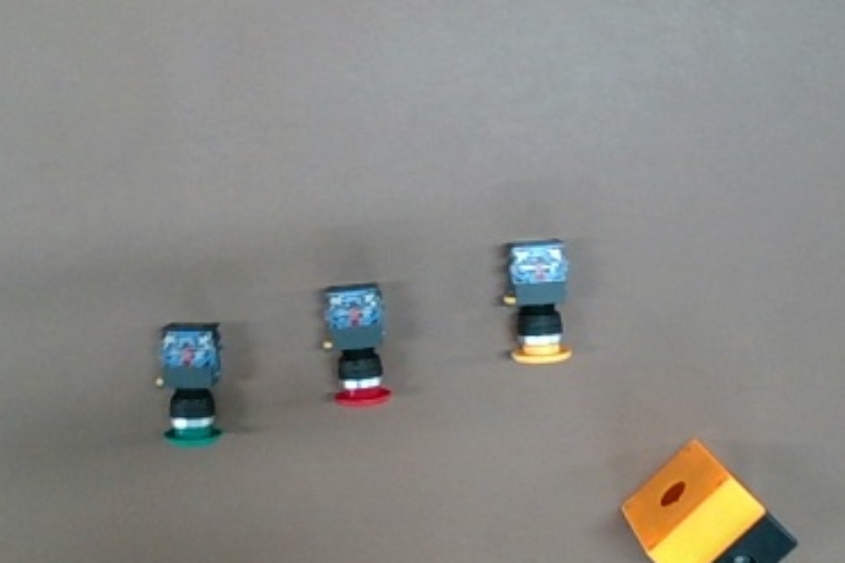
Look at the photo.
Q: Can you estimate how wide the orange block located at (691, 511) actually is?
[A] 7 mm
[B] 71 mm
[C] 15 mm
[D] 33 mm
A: [B]
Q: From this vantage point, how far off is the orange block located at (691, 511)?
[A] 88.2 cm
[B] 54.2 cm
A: [B]
